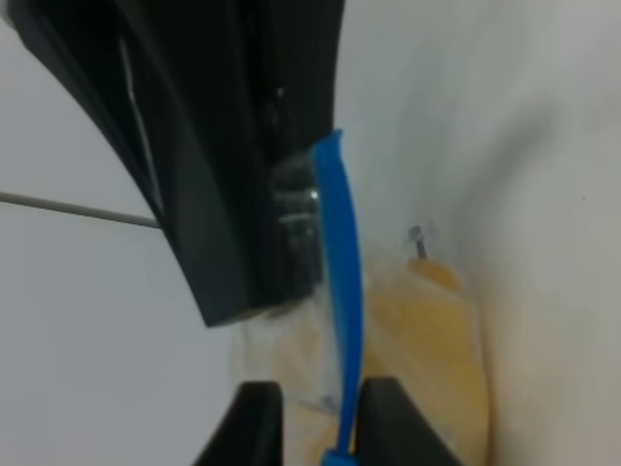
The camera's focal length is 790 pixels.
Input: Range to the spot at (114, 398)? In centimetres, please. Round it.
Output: around 50 centimetres
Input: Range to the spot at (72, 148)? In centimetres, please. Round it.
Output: around 52 centimetres
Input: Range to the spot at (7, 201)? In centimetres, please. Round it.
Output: around 49 centimetres
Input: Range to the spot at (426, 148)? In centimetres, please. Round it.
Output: around 38 centimetres
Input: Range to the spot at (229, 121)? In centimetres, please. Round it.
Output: around 13 centimetres
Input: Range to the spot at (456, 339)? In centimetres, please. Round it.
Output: around 27 centimetres
